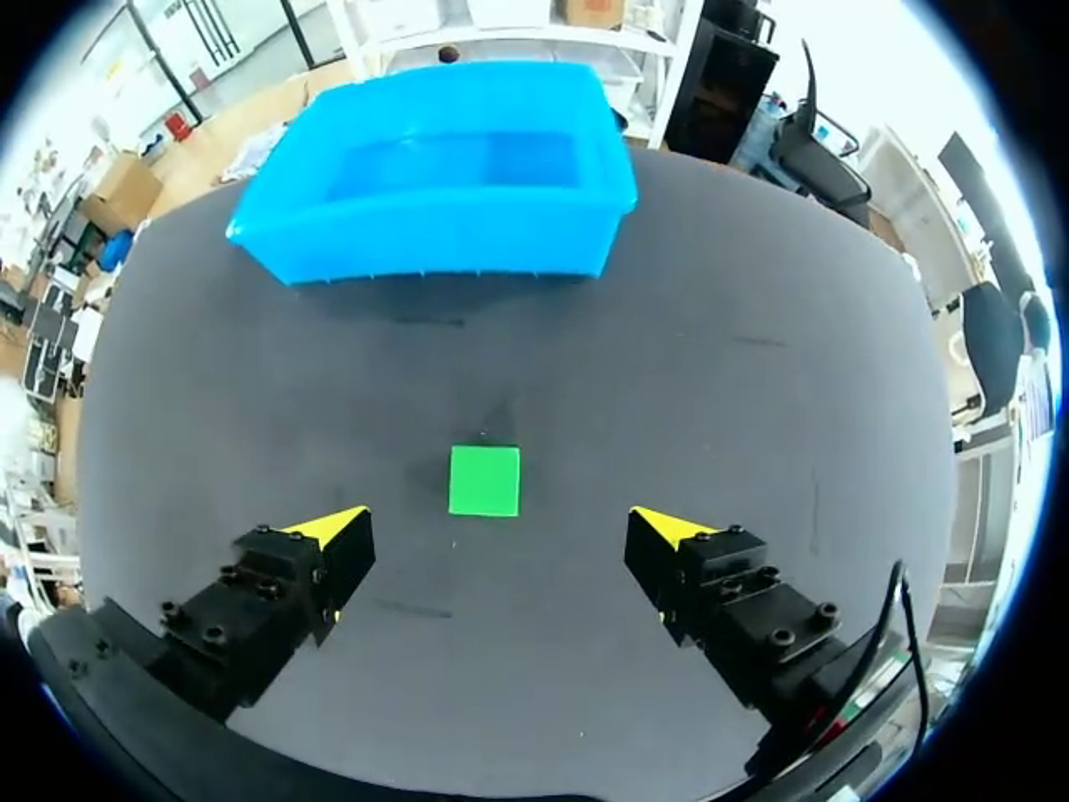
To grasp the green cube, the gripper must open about 30 mm.
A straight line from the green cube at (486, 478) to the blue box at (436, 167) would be 226 mm long.
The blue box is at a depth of 224 mm.
